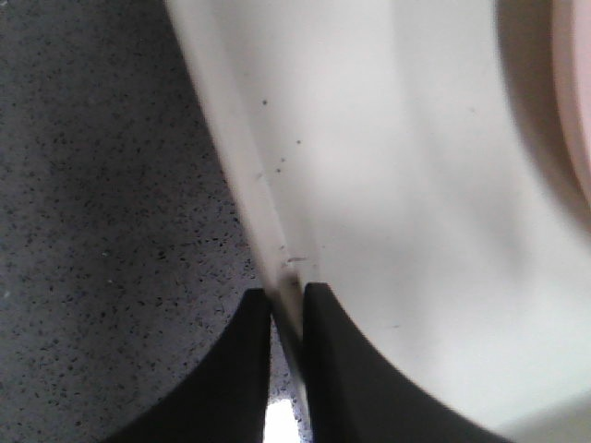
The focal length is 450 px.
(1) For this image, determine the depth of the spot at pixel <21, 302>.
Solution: ~23.1 centimetres
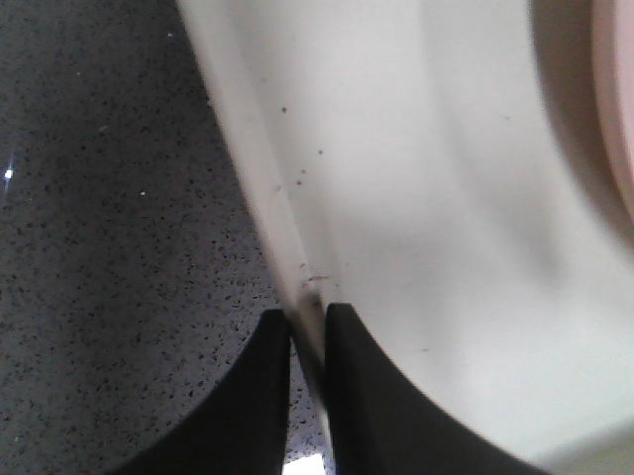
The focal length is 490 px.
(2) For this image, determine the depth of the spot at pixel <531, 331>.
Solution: ~14.3 centimetres
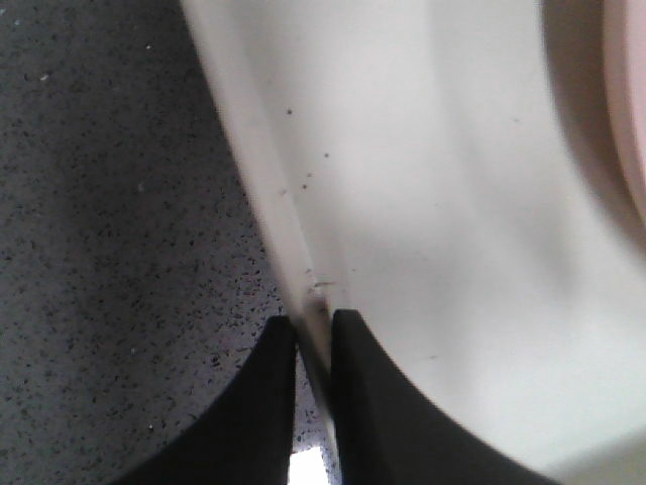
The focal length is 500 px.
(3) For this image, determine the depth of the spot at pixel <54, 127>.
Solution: ~24.0 centimetres
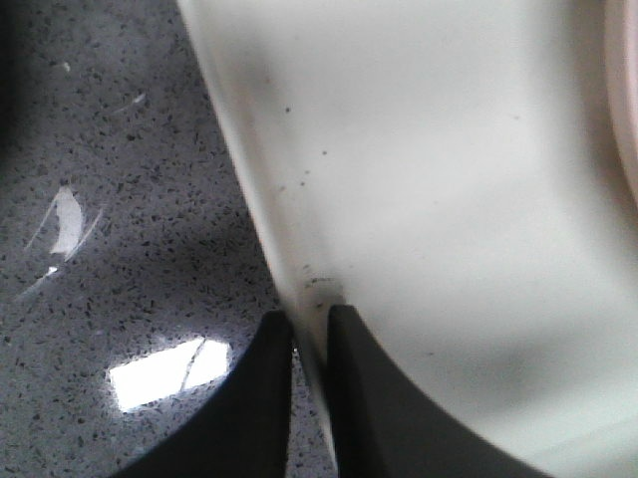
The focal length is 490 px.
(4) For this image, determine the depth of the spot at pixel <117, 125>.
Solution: ~20.0 centimetres
